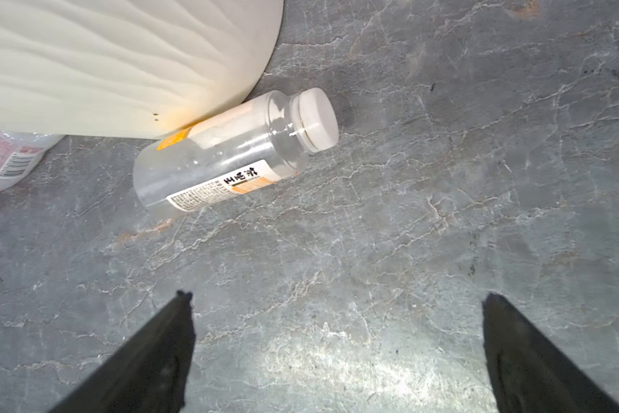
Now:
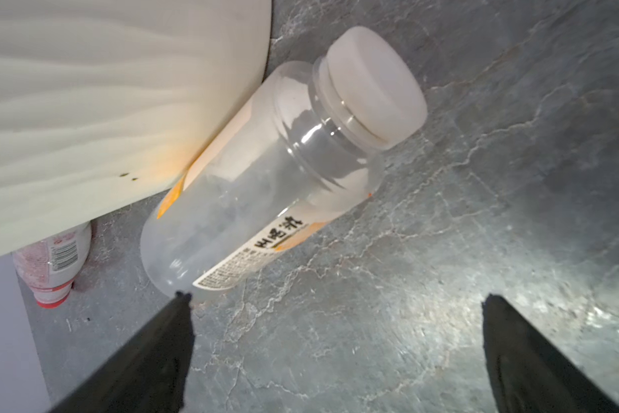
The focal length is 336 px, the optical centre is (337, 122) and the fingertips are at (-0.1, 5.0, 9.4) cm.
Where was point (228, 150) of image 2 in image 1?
[231, 121]
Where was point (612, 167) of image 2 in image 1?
[410, 196]
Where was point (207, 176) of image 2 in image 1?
[209, 132]
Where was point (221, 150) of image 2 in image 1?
[226, 121]
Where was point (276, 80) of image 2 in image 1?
[270, 96]
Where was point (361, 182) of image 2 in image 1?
[294, 166]
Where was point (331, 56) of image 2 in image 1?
[301, 97]
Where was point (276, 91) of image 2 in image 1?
[269, 102]
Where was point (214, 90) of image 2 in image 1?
[223, 87]
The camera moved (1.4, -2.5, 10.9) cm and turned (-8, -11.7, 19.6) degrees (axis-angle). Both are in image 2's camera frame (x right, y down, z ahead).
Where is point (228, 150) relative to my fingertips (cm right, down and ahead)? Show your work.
In image 1: (231, 121)
Lens distortion: small
Without the rotation = (231, 121) rotated by (8, 11.7, -19.6) degrees = (299, 99)
Disparity in x = 299 - 228 = 71 px
Pixels from centre = 299 - 337 = -38 px
Depth = (focal length · move right - pixels from centre · move ahead) / disparity = (336 · 1.4 - (-38) · 10.9) / 71 = (470.4 - (-414.2)) / 71 = 884.6 / 71 = 12.5 cm
Right of the camera = (x - centre x) · depth / focal length = (228 - 337) · 12.5 / 336 = -4.1 cm
Down from the camera = (y - centre y) · depth / focal length = (150 - 122) · 12.5 / 336 = 1.0 cm
From the fingertips = (right, down, depth) - fingertips = (-4.1, 1.0, 12.5) - (-0.1, 5.0, 9.4) = (-4.0, -4.0, 3.1) cm
Would closing now pinch that exact spot? no
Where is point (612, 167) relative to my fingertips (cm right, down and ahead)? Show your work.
In image 1: (410, 196)
Lens distortion: small
Without the rotation = (410, 196) rotated by (8, 11.7, -19.6) degrees = (498, 110)
Disparity in x = 498 - 612 = -114 px
Pixels from centre = 498 - 337 = 161 px
Depth = (focal length · move right - pixels from centre · move ahead) / disparity = (336 · 1.4 - 161 · 10.9) / (-114) = (470.4 - 1754.9) / (-114) = -1284.5 / (-114) = 11.3 cm
Right of the camera = (x - centre x) · depth / focal length = (612 - 337) · 11.3 / 336 = 9.2 cm
Down from the camera = (y - centre y) · depth / focal length = (167 - 122) · 11.3 / 336 = 1.5 cm
From the fingertips = (right, down, depth) - fingertips = (9.2, 1.5, 11.3) - (-0.1, 5.0, 9.4) = (9.3, -3.5, 1.9) cm
Would closing now pinch that exact spot? no
